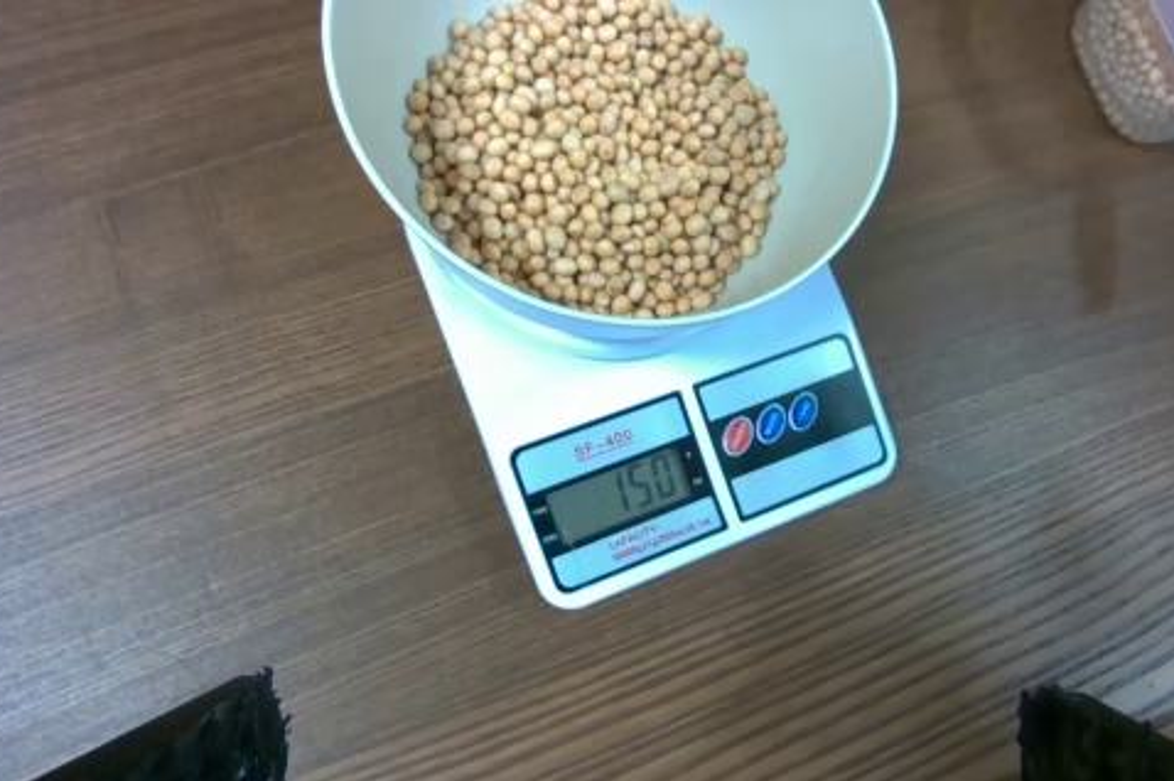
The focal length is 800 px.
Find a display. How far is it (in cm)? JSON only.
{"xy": [634, 489], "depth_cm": 29.6}
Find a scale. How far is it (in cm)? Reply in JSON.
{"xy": [674, 445], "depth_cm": 30.0}
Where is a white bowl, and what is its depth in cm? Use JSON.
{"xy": [814, 40], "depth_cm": 27.5}
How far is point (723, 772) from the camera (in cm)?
30.3
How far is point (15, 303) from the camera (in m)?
0.280
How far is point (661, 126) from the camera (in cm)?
27.9
